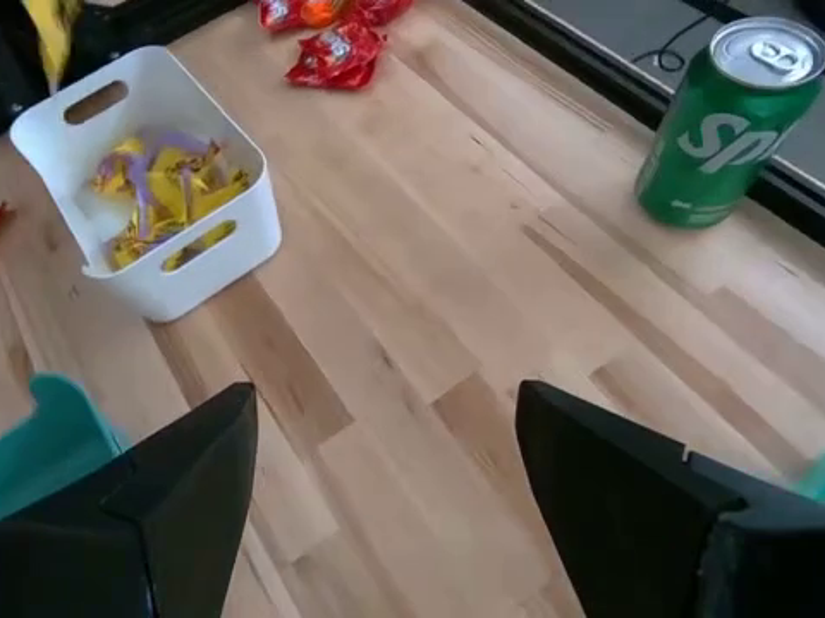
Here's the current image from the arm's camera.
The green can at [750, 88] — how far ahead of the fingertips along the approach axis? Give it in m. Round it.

0.21 m

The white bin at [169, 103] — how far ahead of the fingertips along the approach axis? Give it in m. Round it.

0.40 m

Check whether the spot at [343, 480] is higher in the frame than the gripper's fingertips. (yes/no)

no

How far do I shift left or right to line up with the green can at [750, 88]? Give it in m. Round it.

0.20 m to the right

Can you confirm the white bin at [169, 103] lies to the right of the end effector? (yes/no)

no

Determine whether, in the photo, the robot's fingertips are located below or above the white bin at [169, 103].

below

